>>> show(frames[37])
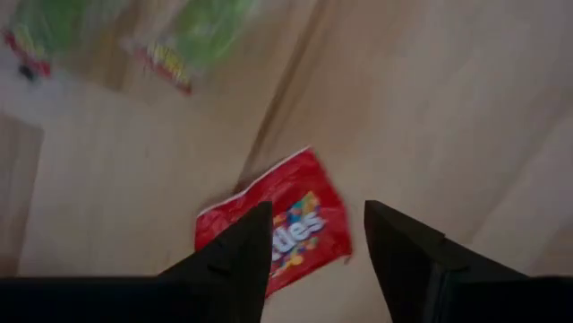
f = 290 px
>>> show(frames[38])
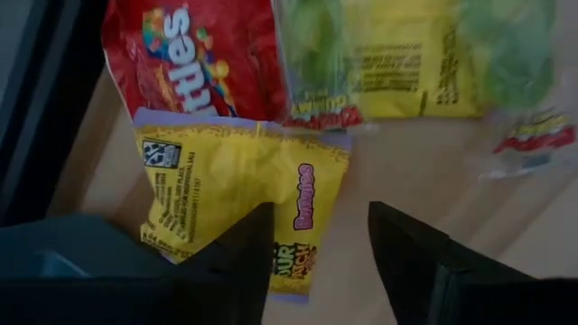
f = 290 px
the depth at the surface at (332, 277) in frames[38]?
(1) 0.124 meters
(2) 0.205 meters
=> (1)
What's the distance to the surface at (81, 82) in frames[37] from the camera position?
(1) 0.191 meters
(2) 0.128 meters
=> (2)
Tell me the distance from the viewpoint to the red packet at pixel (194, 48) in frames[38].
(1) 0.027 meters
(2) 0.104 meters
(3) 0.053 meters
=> (2)
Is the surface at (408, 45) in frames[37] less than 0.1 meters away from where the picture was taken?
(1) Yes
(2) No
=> (2)
